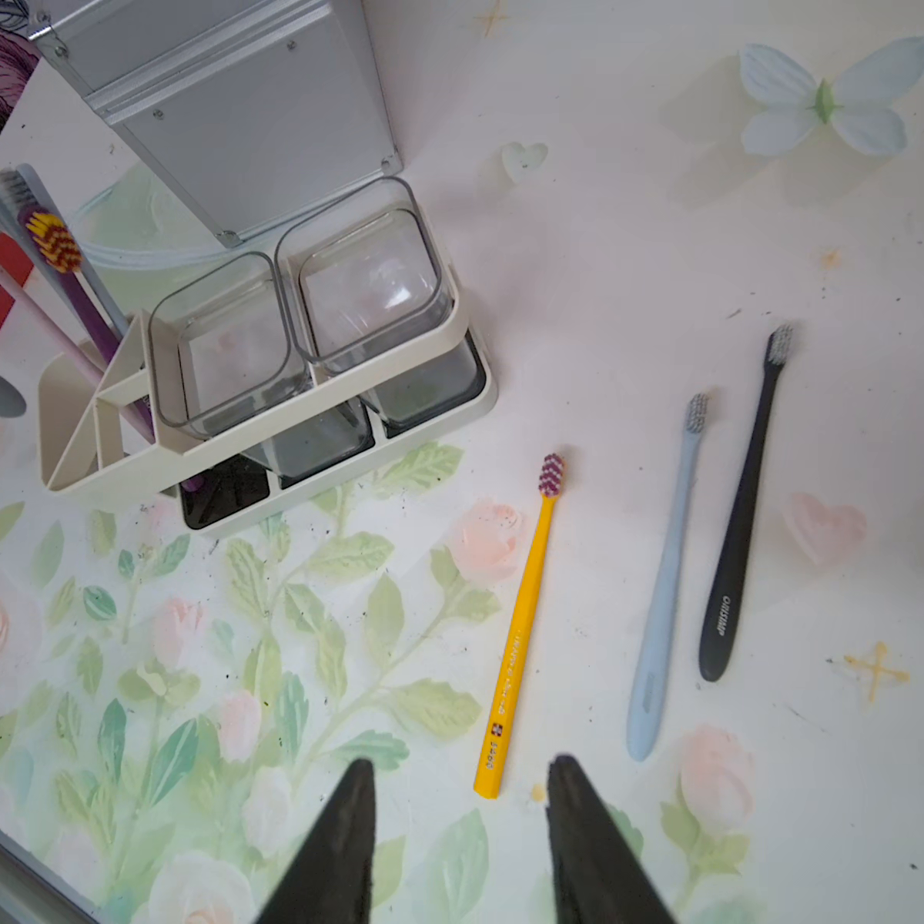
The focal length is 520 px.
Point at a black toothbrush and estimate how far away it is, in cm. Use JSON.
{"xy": [737, 511], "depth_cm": 27.8}
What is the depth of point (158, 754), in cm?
33.6
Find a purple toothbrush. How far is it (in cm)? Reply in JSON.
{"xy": [85, 296], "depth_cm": 25.1}
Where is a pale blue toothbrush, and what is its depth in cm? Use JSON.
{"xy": [666, 576], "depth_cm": 28.0}
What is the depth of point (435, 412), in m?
0.324
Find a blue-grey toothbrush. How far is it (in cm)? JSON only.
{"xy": [14, 189], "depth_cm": 21.4}
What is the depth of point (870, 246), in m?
0.299
